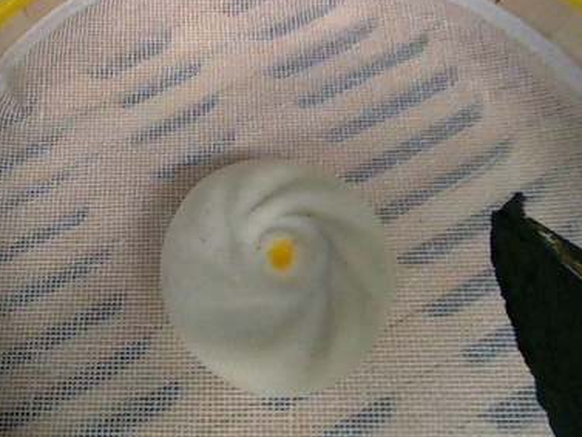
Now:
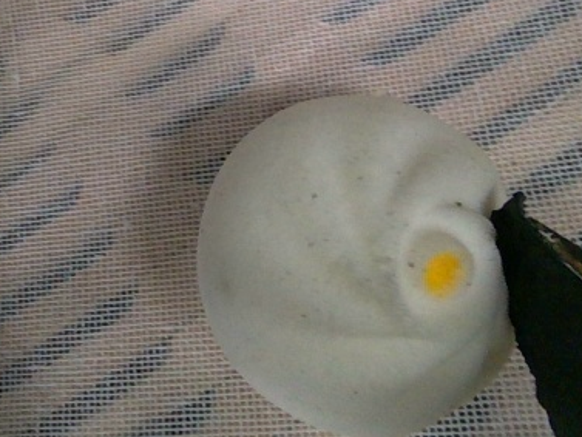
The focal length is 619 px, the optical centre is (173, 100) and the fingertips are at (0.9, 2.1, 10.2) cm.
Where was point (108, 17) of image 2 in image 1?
[123, 76]
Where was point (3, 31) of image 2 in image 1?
[37, 75]
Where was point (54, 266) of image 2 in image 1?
[59, 269]
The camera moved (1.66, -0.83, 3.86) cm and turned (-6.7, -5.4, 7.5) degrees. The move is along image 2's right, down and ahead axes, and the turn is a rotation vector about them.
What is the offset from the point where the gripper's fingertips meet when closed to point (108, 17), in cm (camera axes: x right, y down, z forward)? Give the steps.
In image 1: (123, 76)
Lens distortion: small
Corrected for the turn = (123, 76) rotated by (6.7, 5.4, -7.5) degrees = (174, 6)
Shift in x = 174 − 108 = 66 px
Pixels from centre = 174 − 173 = 1 px
Depth = (focal length × move right − pixels from centre × move ahead) / shift = (619 × 1.66 − 1 × 3.86) / 66 = (1027.54 − 3.86) / 66 = 1023.68 / 66 = 15.5 cm
Right of the camera = (x − centre x) × depth / focal length = (108 − 173) × 15.5 / 619 = -1.6 cm
Down from the camera = (y − centre y) × depth / focal length = (17 − 100) × 15.5 / 619 = -2.1 cm
Offset = (right, down, depth) − fingertips = (-1.6, -2.1, 15.5) − (0.9, 2.1, 10.2) = (-2.5, -4.2, 5.3) cm
Between the fingers? no
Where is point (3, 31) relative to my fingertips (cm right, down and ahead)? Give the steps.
In image 1: (37, 75)
Lens distortion: small
Corrected for the turn = (37, 75) rotated by (6.7, 5.4, -7.5) degrees = (89, 17)
Shift in x = 89 − 3 = 86 px
Pixels from centre = 89 − 173 = -84 px
Depth = (focal length × move right − pixels from centre × move ahead) / shift = (619 × 1.66 − (-84) × 3.86) / 86 = (1027.54 − (-324.24)) / 86 = 1351.78 / 86 = 15.7 cm
Right of the camera = (x − centre x) × depth / focal length = (3 − 173) × 15.7 / 619 = -4.3 cm
Down from the camera = (y − centre y) × depth / focal length = (31 − 100) × 15.7 / 619 = -1.8 cm
Offset = (right, down, depth) − fingertips = (-4.3, -1.8, 15.7) − (0.9, 2.1, 10.2) = (-5.2, -3.9, 5.5) cm
Between the fingers? no
